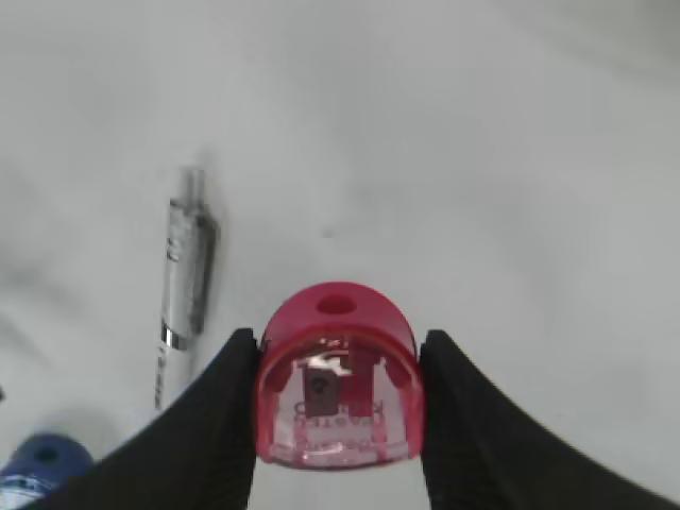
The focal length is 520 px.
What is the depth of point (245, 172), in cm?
17.6
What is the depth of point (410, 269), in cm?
18.7
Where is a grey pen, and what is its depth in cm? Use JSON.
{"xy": [192, 228], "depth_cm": 17.4}
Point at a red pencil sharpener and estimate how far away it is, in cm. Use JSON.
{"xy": [341, 398], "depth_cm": 10.3}
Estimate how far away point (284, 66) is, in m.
0.164
